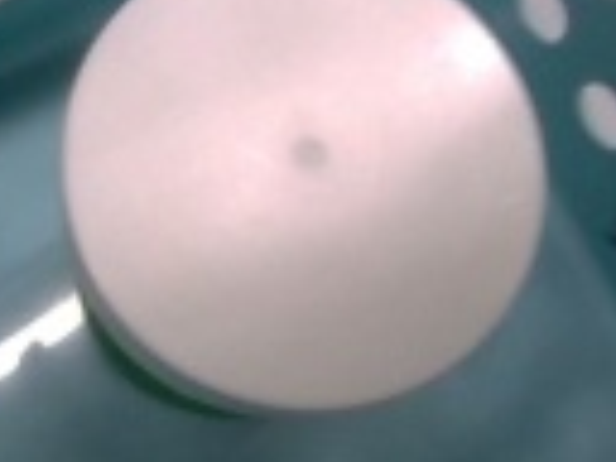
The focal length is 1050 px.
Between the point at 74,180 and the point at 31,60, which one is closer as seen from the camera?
the point at 74,180

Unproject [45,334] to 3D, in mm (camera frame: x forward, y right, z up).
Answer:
(133, -34, -13)

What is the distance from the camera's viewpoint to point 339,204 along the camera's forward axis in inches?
3.45

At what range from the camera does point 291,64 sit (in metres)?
0.09

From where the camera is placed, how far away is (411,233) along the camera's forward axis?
0.09 m

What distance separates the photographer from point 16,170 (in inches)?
5.35

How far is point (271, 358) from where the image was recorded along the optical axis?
0.08m

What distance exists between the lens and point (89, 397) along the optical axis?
0.13 metres

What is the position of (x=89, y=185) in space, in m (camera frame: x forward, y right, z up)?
(0.084, -0.018, 0.004)

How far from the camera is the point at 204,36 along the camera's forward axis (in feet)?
0.29

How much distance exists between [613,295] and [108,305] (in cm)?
8.3

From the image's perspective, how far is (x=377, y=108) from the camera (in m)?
0.09

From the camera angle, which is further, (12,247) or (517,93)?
(12,247)

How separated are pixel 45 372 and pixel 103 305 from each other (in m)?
0.05

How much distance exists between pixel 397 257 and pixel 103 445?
0.201 feet

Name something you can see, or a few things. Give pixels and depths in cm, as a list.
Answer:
- round white lid (305, 175): 8.8 cm
